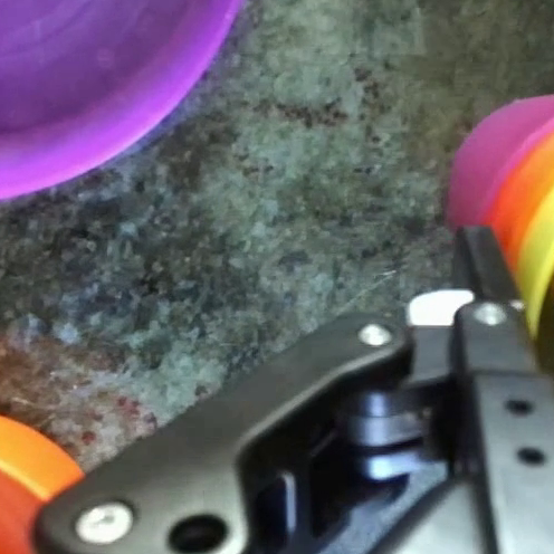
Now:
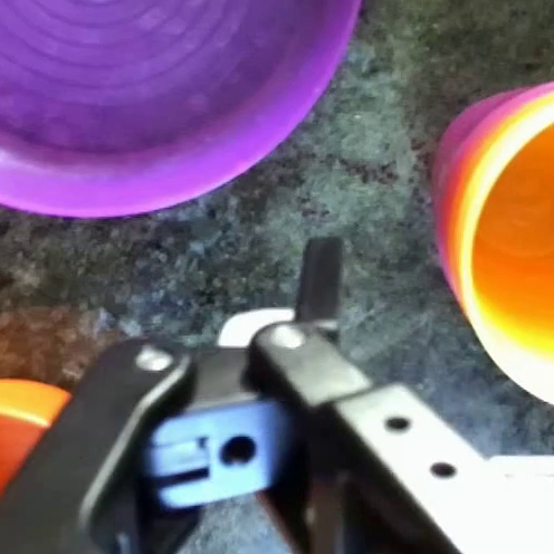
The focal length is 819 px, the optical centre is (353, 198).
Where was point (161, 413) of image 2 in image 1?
on the gripper
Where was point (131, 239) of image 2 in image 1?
[52, 229]
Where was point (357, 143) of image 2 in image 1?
[294, 82]
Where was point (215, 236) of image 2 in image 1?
[147, 212]
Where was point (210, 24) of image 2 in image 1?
out of view
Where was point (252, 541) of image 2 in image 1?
out of view
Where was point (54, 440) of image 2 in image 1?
on the gripper
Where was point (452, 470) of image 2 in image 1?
on the gripper
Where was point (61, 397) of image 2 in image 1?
out of view
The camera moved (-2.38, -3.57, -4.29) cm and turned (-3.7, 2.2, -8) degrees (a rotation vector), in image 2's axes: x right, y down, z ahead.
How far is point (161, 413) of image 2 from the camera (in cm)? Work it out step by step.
In image 1: it moves with the camera, so can't triangulate
Depth ≈ 10.5 cm
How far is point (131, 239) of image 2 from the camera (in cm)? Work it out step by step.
In image 1: (52, 229)
Lens distortion: small
Without the rotation = (52, 229) rotated by (3.7, -2.2, 8) degrees = (18, 131)
Parallax in x = 18 − 131 = -113 px
Pixels from centre = 18 − 353 = -335 px
Depth = (focal length × move right − pixels from centre × move ahead) ÷ parallax = (819 × (-2.38) − (-335) × (-4.29)) ÷ (-113) = (-1949.22 − 1437.15) ÷ (-113) = -3386.37 ÷ (-113) = 30.0 cm
